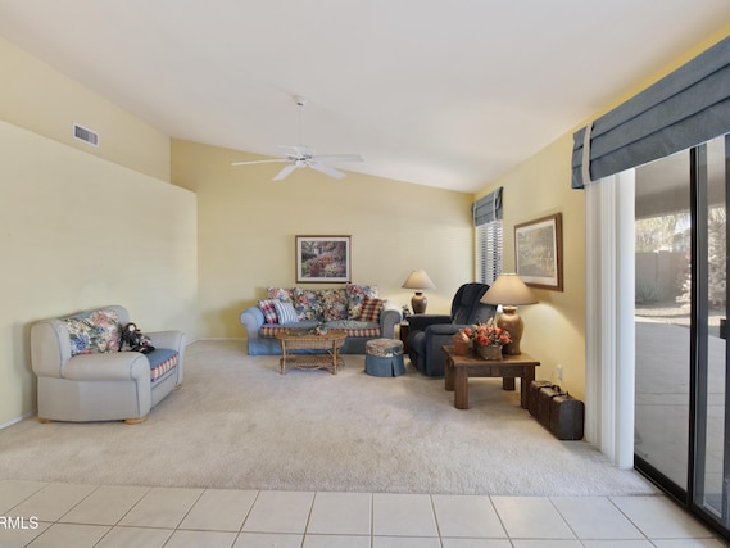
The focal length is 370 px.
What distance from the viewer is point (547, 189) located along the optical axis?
3.62 meters

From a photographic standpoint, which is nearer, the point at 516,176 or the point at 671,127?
the point at 671,127

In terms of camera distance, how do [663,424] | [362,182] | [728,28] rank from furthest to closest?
[362,182] → [663,424] → [728,28]

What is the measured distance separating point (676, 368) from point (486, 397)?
5.45ft

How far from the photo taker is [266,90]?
12.1 ft

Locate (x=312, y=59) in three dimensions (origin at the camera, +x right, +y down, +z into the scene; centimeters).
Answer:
(-41, -168, 288)

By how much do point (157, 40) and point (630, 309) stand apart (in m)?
4.23

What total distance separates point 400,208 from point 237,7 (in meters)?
4.38

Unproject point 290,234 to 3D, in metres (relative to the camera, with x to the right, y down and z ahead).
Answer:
(-1.31, -0.70, 6.46)

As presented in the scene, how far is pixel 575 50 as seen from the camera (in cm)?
214

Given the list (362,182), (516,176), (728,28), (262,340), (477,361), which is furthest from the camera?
(362,182)

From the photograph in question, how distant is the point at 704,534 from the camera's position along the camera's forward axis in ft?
6.31

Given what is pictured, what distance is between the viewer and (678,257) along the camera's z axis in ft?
7.70

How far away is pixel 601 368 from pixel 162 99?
5309mm

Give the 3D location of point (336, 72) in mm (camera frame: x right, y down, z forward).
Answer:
(-233, -1635, 3000)

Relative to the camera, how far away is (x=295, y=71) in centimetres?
315

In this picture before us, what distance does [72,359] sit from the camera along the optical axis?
309 cm

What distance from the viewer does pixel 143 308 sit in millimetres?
4911

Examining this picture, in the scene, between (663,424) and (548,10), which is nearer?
(548,10)

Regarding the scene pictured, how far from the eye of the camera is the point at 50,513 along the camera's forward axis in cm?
203

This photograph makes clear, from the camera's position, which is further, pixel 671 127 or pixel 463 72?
pixel 463 72

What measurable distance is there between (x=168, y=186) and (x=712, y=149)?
233 inches

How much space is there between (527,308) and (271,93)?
3.55m
